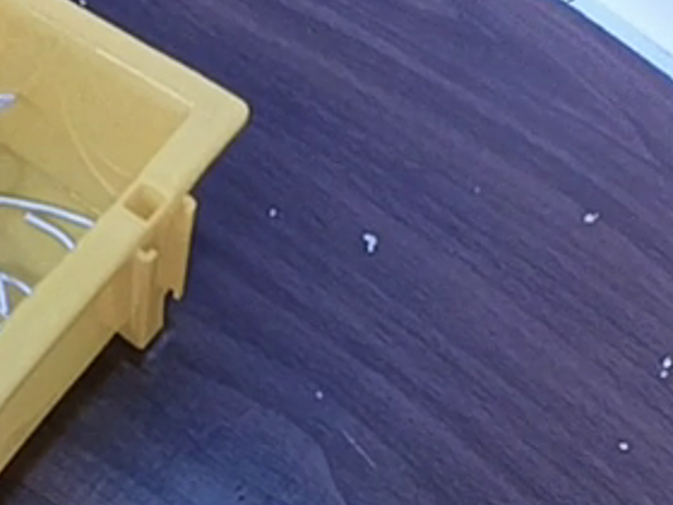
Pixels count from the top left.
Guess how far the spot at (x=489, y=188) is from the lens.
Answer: 0.283 m
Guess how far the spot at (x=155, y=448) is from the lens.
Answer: 0.216 m
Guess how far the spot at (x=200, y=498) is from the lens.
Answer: 0.213 m
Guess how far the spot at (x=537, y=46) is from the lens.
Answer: 0.323 m
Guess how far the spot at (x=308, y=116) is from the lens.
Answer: 0.278 m
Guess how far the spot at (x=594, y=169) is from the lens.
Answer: 0.300 m
